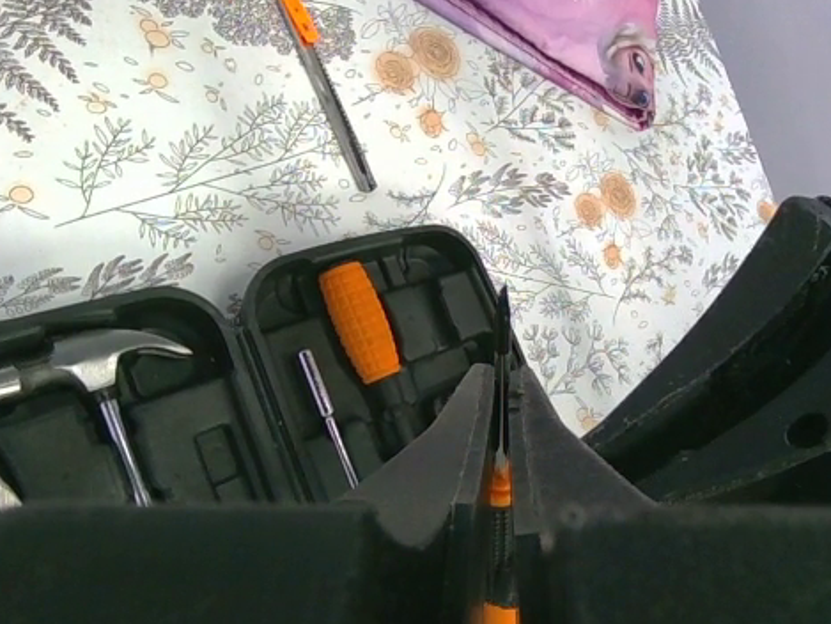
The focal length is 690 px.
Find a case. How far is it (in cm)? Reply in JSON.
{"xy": [225, 428], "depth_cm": 30.3}
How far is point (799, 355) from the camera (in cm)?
17.9
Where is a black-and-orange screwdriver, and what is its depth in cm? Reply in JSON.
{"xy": [357, 312], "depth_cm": 35.1}
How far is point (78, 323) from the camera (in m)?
0.274
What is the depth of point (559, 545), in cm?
4.0
